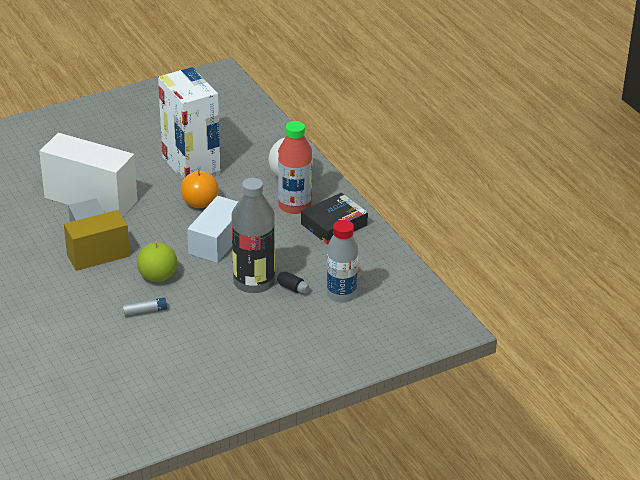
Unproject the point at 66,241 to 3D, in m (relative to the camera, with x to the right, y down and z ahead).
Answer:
(-0.392, 0.002, 2.506)

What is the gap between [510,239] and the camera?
12.559ft

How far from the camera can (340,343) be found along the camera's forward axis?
237.3 centimetres

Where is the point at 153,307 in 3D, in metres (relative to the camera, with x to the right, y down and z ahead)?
(-0.248, 0.101, 2.413)

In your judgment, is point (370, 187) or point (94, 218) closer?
point (94, 218)

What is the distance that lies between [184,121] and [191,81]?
0.074 meters

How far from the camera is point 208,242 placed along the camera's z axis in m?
2.502

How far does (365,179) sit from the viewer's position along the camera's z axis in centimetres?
401.4

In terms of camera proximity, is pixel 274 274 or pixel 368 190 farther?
pixel 368 190

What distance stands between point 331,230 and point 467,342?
0.309 meters

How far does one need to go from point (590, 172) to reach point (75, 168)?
181.8 cm

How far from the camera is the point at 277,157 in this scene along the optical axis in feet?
8.699

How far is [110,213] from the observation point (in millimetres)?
2513

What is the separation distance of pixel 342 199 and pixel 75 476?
27.32 inches

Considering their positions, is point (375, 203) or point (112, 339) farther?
point (375, 203)

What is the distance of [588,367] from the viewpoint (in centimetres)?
347.4

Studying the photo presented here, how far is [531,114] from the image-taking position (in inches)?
167.57
